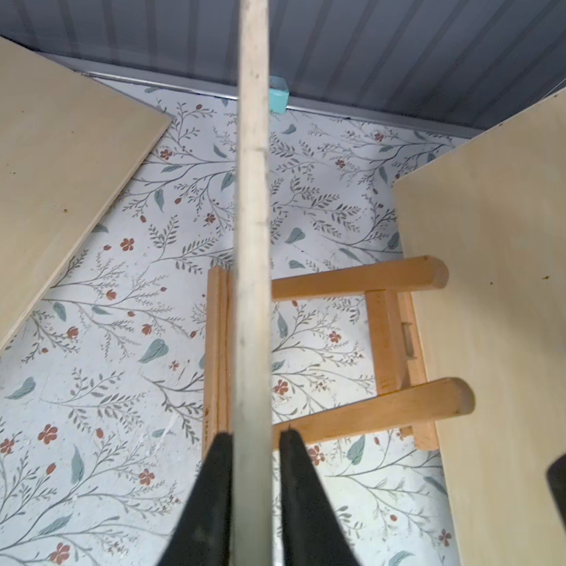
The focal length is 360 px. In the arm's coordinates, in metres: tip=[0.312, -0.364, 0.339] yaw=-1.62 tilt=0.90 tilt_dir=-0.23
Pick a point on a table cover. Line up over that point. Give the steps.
Table cover: at (130, 369)
Going straight down, the gripper lands at: (254, 448)
Offset right in the picture ≈ -0.063 m
Offset up in the picture ≈ 0.050 m
Picture right, in the arm's axes = (cos(yaw), sin(yaw)) = (cos(-1.62), sin(-1.62)) = (-0.049, -0.999)
Picture up, in the arm's axes = (-sin(yaw), cos(yaw)) = (0.999, -0.049)
Move = offset right × picture right + offset up × picture up = -0.063 × (-0.049, -0.999) + 0.050 × (0.999, -0.049) = (0.053, 0.060) m
Target = tip + move = (0.312, -0.364) + (0.053, 0.060) = (0.365, -0.304) m
Length of the move = √(0.053² + 0.060²) = 0.080 m
Already lined up (within 0.02 m)? 0.080 ≥ 0.02, so no
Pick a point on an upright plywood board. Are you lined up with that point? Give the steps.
Upright plywood board: at (111, 144)
Going straight down, the gripper lands at: (254, 448)
Offset right in the picture ≈ -0.116 m
Offset up in the picture ≈ 0.297 m
Picture right, in the arm's axes = (cos(yaw), sin(yaw)) = (cos(-1.62), sin(-1.62)) = (-0.049, -0.999)
Picture up, in the arm's axes = (-sin(yaw), cos(yaw)) = (0.999, -0.049)
Move = offset right × picture right + offset up × picture up = -0.116 × (-0.049, -0.999) + 0.297 × (0.999, -0.049) = (0.302, 0.101) m
Target = tip + move = (0.312, -0.364) + (0.302, 0.101) = (0.614, -0.263) m
Length of the move = √(0.302² + 0.101²) = 0.318 m
Lined up (within 0.02 m)? 0.318 ≥ 0.02, so no
